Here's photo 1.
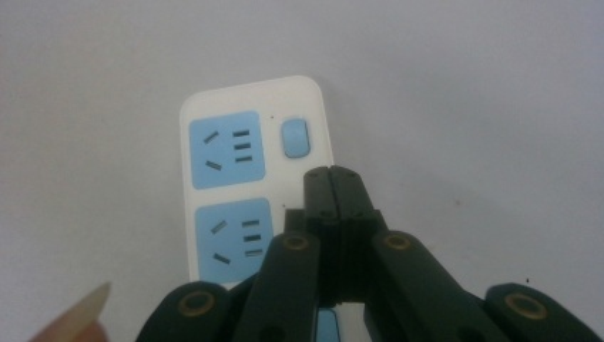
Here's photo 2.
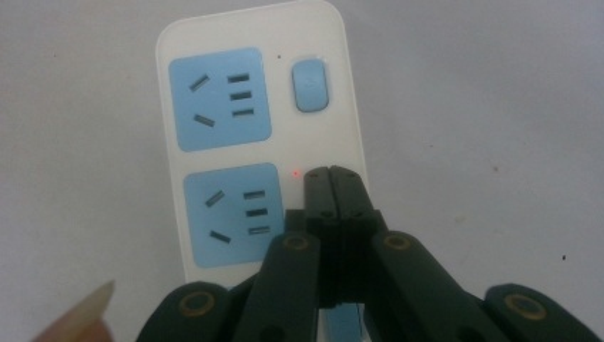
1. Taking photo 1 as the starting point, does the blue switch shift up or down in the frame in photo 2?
up
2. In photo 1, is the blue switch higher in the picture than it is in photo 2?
no
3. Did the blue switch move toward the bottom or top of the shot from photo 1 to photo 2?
top
